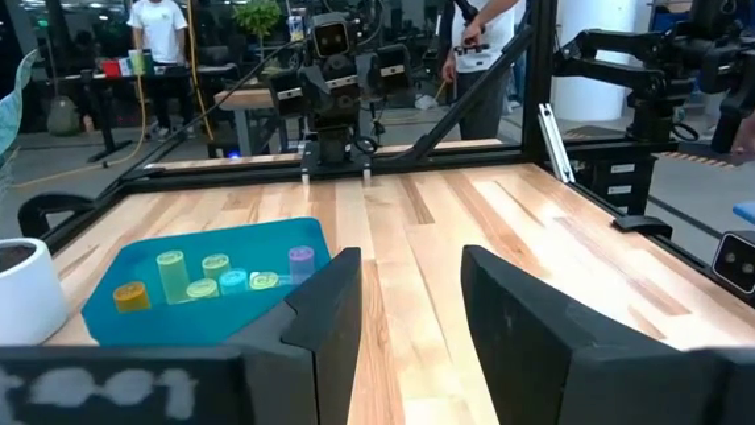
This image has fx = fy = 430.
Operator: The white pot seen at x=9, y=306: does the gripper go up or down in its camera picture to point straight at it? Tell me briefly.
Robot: Down, in the camera frame.
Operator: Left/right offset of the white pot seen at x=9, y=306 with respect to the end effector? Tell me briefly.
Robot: Estimate: 0.318 m left.
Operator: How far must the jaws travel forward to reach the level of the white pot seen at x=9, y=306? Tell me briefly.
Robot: Around 0.201 m to go.
